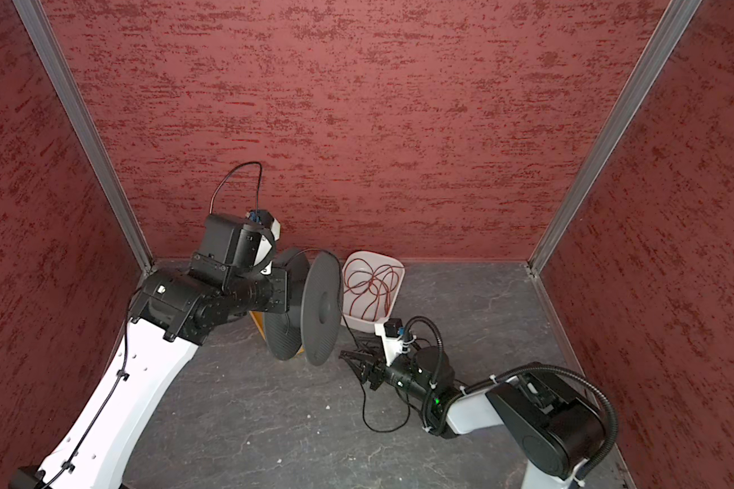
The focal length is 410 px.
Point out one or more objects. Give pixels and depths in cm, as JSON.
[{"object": "red thin cable", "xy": [379, 280], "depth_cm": 117.8}]
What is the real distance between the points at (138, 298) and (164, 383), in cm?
9.6
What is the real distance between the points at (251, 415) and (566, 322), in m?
0.891
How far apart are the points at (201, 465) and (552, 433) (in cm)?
67.6
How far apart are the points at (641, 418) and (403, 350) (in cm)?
54.0
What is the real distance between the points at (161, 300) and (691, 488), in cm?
96.7
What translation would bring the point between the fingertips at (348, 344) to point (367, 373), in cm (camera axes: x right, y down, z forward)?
3.2, 4.9, -6.8
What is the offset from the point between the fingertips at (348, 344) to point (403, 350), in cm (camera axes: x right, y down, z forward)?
10.3, 0.2, -8.1
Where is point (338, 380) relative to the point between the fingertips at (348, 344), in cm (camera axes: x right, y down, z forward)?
-2.0, 9.8, 10.6
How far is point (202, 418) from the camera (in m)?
0.934
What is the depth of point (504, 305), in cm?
114.4
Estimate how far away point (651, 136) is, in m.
0.838
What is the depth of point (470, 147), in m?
0.971
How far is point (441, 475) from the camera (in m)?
0.851
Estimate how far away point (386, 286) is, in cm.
117.6
